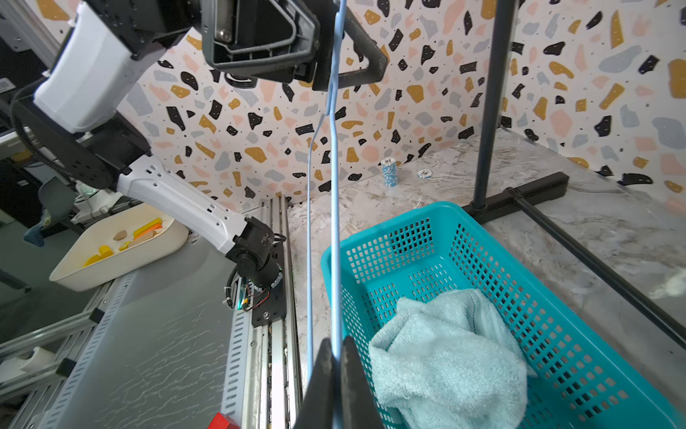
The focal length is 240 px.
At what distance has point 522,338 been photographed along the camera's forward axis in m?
0.331

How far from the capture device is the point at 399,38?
62.5 centimetres

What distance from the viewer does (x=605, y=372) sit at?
241 mm

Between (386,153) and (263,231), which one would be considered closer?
(263,231)

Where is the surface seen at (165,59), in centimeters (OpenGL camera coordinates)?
(-39.8, 33.1, -55.3)

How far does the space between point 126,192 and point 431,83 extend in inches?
29.97

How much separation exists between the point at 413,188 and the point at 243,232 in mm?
446

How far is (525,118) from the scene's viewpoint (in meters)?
0.690

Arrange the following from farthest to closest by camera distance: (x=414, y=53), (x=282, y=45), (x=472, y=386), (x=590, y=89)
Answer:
(x=414, y=53)
(x=590, y=89)
(x=472, y=386)
(x=282, y=45)

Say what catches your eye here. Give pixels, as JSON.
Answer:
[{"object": "blue wire hanger", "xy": [335, 222]}]

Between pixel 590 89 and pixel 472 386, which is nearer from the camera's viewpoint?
pixel 472 386

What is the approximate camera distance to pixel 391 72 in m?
0.666

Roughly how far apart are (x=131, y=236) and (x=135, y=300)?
341 mm

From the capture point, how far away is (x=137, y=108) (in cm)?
59.4

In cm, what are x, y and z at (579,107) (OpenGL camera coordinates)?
(55.4, 22.6, -55.0)

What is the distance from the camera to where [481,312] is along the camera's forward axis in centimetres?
35.5

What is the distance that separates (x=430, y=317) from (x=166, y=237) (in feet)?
2.356

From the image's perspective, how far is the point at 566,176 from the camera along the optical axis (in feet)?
1.627
